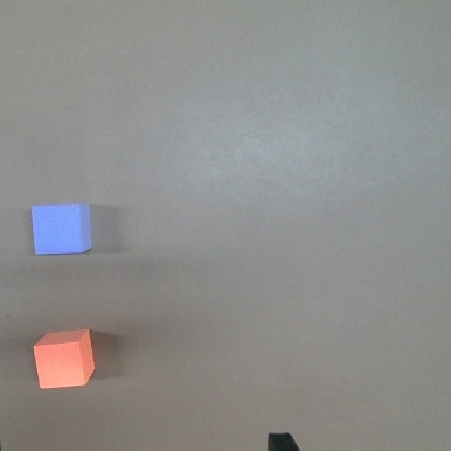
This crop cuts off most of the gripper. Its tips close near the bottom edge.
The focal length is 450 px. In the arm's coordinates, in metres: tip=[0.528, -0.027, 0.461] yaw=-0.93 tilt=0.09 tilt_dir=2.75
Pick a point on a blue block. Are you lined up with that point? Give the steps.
Blue block: at (62, 231)
Spot straight below the gripper: (181, 265)
Offset right in the image ~ -0.144 m
Offset up in the image ~ 0.051 m
Image right, in the arm's axes = (cos(yaw), sin(yaw)) = (cos(-0.93), sin(-0.93)) = (0.598, -0.802)
Image up, in the arm's axes = (-sin(yaw), cos(yaw)) = (0.802, 0.598)
Move = offset right * image right + offset up * image up = -0.144 * (0.598, -0.802) + 0.051 * (0.802, 0.598) = (-0.045, 0.146) m
New position = tip + move = (0.528, -0.027) + (-0.045, 0.146) = (0.483, 0.119) m
Distance to move = sqrt((-0.045)**2 + 0.146**2) = 0.153 m
Lined up (within 0.02 m)? 0.153 >= 0.02, so no
